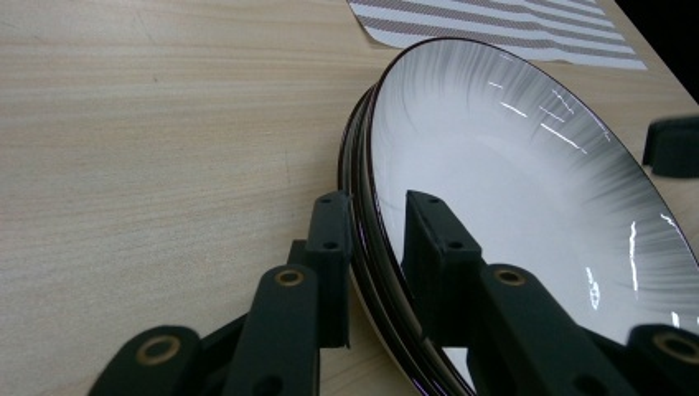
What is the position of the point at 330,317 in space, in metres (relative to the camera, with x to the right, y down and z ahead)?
(-0.004, 0.026, 0.077)

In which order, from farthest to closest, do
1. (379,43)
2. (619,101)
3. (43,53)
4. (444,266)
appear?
(619,101) → (379,43) → (43,53) → (444,266)

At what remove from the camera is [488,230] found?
0.182 m

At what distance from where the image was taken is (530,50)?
1.053 feet

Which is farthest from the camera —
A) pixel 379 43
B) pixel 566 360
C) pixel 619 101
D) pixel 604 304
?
pixel 619 101

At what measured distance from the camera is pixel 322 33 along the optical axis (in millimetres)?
204

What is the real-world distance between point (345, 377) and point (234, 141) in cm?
10.1

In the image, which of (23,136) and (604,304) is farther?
(604,304)

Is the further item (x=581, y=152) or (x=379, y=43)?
(x=379, y=43)

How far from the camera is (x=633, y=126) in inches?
13.90

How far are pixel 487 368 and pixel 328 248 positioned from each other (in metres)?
0.038

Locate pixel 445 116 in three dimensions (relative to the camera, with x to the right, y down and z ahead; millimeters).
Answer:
(49, -42, 182)

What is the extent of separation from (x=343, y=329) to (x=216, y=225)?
0.239 ft

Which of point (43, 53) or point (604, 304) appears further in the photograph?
point (604, 304)

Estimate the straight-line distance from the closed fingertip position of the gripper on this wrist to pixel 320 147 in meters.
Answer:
0.066

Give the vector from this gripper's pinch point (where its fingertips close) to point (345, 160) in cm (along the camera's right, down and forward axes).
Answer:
(-1.1, -2.0, 0.2)

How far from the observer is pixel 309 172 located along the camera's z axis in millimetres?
158

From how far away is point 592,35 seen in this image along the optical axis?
0.421m

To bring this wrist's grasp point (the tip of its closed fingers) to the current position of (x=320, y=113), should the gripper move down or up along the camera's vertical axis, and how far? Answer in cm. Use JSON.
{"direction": "up", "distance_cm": 4.9}

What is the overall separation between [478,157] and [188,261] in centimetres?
14.9

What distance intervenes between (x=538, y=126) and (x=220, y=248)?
0.596 ft

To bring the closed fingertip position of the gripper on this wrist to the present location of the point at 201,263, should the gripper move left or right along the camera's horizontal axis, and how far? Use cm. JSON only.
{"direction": "left", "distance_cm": 6.0}

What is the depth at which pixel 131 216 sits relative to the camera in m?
0.119

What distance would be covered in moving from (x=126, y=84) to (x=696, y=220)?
0.445 meters

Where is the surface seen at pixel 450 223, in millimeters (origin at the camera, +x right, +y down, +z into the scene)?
(23, 6, 83)

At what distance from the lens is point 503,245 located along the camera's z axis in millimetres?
183

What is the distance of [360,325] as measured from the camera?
137 mm
